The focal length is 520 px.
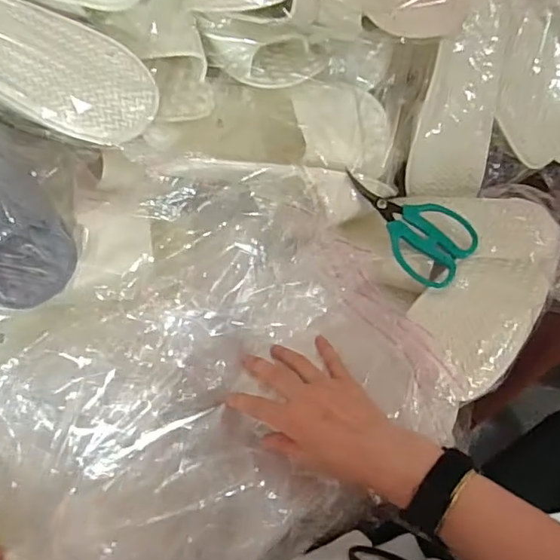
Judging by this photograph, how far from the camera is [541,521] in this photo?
348 mm

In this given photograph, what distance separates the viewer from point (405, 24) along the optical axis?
538 millimetres

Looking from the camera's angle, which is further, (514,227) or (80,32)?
(514,227)

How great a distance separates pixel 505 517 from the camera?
0.36 m

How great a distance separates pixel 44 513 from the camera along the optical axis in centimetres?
40.8

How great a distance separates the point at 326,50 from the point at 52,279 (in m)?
0.38

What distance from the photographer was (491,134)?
604mm

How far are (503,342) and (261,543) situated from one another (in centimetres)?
29.6

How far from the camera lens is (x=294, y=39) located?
1.871 feet

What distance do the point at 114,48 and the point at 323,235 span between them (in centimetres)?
24.2

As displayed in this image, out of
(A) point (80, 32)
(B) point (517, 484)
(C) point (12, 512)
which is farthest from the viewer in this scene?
(B) point (517, 484)

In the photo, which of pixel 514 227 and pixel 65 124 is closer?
pixel 65 124

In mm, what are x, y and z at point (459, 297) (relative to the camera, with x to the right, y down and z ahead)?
(183, 18, 521)

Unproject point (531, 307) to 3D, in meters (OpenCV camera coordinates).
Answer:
(0.260, 0.029, 0.525)

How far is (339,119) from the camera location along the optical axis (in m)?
0.55

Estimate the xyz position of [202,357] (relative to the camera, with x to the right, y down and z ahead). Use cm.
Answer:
(-7.0, 7.3, 48.5)

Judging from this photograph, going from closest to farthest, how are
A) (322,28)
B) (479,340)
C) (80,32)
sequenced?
(80,32) → (479,340) → (322,28)

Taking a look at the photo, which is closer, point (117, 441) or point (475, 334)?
point (117, 441)

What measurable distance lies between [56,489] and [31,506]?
2.0 cm

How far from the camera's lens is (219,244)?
1.585 ft

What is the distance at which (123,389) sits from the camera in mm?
449

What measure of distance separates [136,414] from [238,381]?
10.0cm

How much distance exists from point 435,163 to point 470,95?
0.08 metres
